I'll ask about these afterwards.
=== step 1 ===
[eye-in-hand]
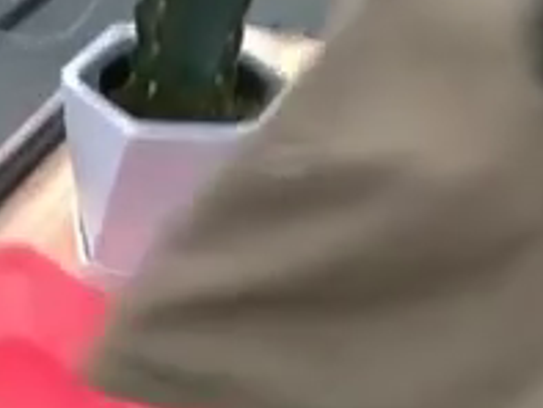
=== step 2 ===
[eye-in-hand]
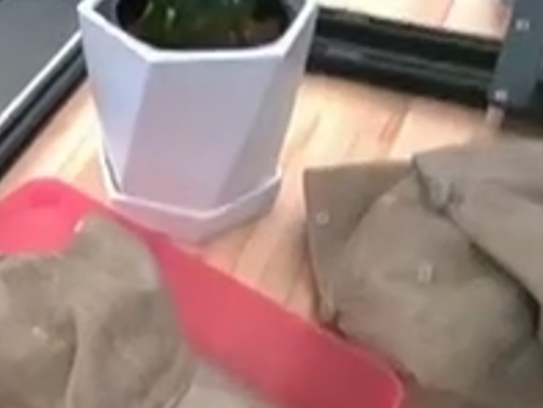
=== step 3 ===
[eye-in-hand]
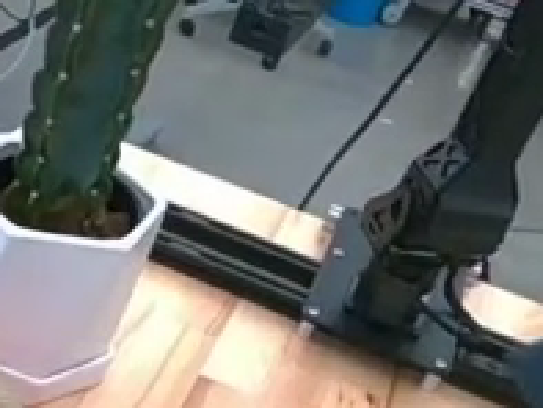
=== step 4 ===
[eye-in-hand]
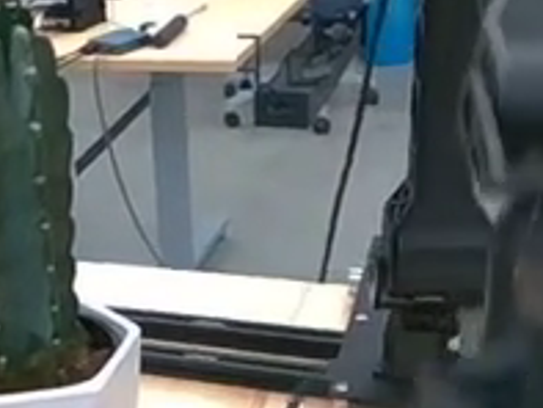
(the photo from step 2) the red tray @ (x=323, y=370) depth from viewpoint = 19 inches.
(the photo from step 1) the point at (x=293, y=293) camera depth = 9 inches.
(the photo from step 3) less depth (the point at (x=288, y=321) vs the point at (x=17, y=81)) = The point at (x=288, y=321).
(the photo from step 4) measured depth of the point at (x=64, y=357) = 23 inches.
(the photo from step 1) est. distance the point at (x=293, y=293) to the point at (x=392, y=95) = 2 inches.
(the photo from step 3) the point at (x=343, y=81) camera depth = 162 inches.
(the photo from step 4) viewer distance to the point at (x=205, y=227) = 122 inches.
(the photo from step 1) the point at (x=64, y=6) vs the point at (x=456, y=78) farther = The point at (x=64, y=6).
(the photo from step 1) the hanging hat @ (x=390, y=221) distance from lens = 9 inches.
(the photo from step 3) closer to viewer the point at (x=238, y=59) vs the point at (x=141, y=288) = The point at (x=141, y=288).
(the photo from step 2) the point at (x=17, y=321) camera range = 15 inches.
